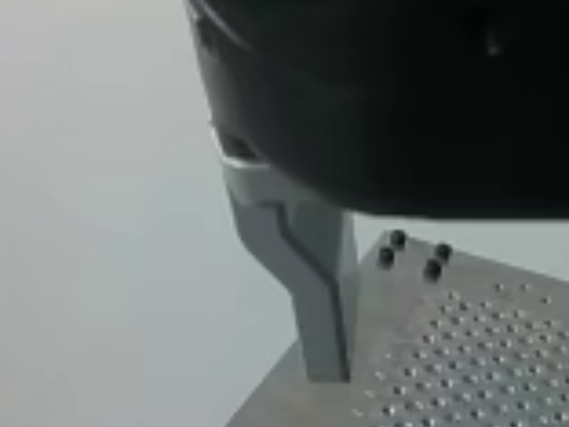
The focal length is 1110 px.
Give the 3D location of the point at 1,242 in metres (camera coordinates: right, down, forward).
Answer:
(-0.341, 0.038, 1.438)

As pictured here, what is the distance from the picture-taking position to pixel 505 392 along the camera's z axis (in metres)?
0.551

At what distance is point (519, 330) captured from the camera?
613 mm

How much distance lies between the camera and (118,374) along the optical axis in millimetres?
1439

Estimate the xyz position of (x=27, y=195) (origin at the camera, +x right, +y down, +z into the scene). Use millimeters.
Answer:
(-301, -19, 1397)

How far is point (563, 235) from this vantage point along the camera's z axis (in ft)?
3.721

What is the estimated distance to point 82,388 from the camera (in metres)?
1.468

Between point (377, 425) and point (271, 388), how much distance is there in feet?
0.177

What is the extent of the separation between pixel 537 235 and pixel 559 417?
0.629m

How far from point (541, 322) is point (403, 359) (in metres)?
0.105

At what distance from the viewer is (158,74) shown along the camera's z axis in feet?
4.172

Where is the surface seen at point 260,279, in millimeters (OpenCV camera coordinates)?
(-28, 77, 1313)

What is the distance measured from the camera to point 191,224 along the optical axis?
1.322 metres

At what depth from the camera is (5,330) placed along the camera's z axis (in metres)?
1.483

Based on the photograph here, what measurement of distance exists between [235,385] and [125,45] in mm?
419

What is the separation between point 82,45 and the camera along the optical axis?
129.4cm
